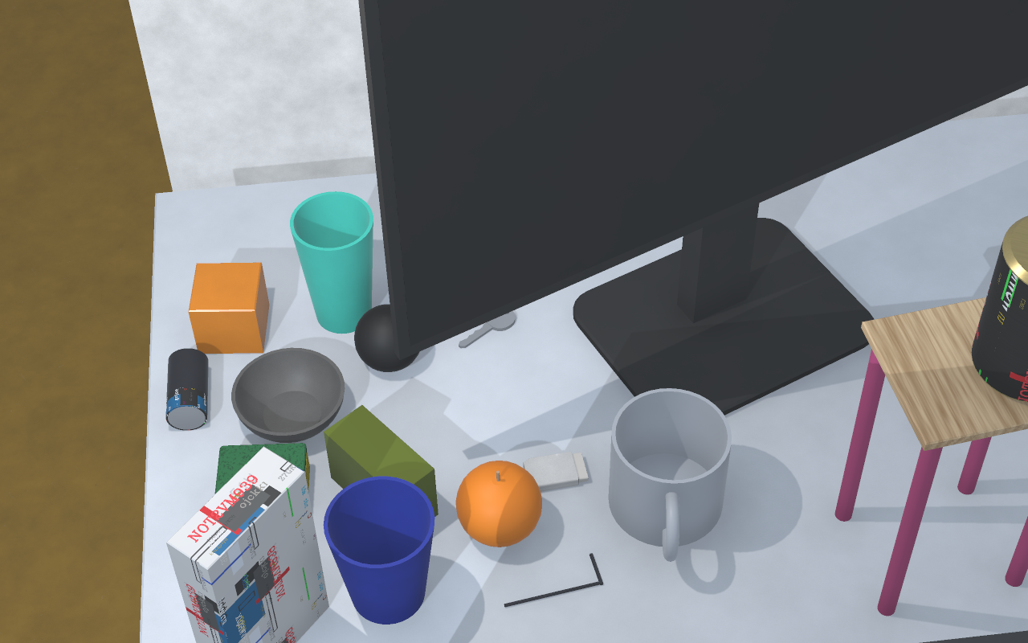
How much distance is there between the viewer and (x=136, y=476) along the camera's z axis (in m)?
2.472

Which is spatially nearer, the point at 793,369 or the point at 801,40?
the point at 801,40

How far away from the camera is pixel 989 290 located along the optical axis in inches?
42.17

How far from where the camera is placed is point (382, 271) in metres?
1.482

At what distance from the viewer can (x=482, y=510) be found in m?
1.246

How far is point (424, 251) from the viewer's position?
1.165 meters

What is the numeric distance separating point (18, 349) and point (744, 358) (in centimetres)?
158.1

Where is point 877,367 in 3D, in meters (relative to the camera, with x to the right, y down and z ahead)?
(0.252, 0.032, 1.160)

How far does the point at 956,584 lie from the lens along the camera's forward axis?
4.129 ft

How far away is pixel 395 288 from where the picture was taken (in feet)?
3.858

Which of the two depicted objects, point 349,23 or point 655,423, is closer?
point 655,423

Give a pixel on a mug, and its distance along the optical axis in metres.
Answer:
(668,452), 1.337 metres

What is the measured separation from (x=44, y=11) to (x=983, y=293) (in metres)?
2.260

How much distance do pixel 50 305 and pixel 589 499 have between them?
1.613 metres

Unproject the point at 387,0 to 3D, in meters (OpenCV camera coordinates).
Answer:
(-0.075, -0.191, 0.996)

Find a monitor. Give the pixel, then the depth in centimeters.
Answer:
(650, 157), 122.6 centimeters

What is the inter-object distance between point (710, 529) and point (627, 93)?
0.350 m

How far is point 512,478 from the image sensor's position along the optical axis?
125.6 cm

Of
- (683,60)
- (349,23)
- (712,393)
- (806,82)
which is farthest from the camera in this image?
(349,23)
